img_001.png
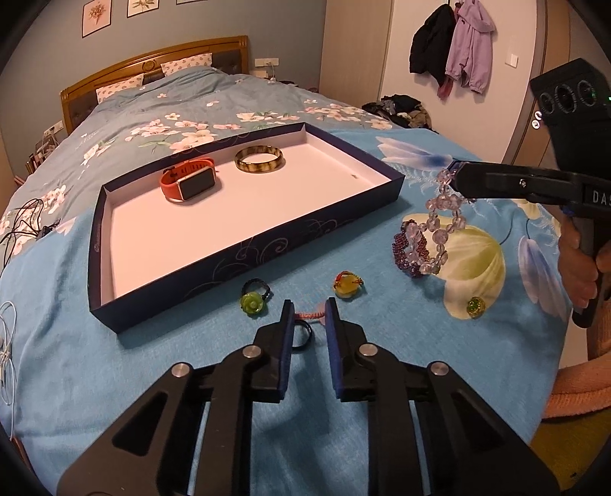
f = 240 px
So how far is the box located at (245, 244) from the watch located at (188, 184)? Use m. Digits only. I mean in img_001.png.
0.118
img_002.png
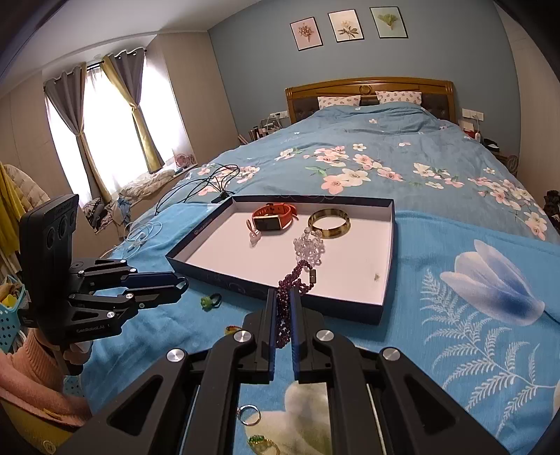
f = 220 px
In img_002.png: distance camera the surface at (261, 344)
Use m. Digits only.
0.076
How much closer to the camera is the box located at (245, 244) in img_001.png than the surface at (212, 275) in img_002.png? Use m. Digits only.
0.099
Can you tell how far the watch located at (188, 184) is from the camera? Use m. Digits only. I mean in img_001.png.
0.208
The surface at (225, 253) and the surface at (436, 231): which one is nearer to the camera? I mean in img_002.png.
surface at (436, 231)
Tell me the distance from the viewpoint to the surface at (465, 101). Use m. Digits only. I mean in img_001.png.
1.071
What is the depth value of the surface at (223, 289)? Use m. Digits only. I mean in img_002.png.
0.255
